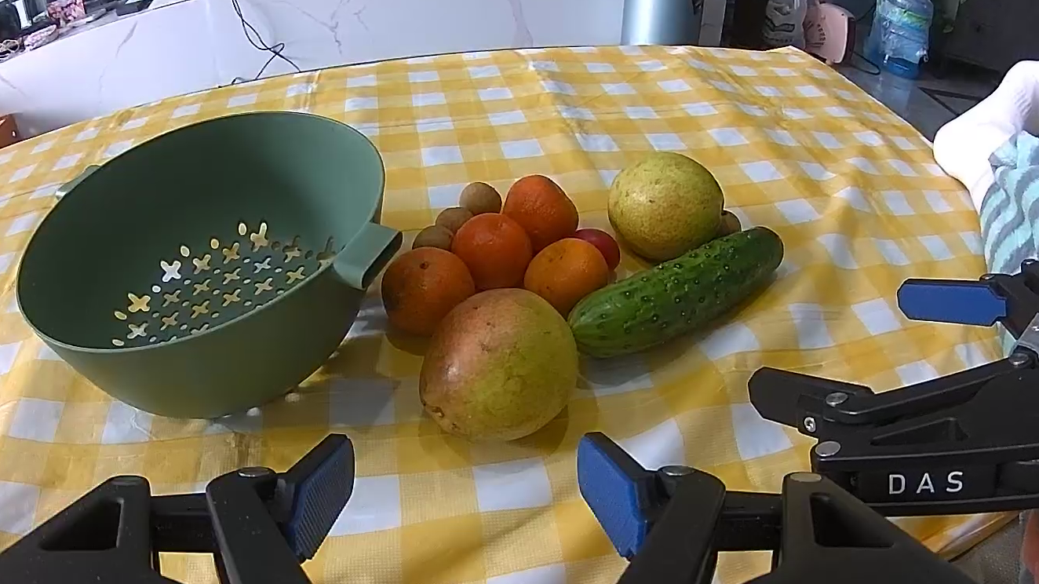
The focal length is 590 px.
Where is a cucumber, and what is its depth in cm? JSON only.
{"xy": [678, 297], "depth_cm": 27.7}
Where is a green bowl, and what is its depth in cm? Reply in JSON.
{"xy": [207, 268], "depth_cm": 35.6}
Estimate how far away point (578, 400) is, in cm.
27.6
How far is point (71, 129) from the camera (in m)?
0.560
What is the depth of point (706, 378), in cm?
27.0
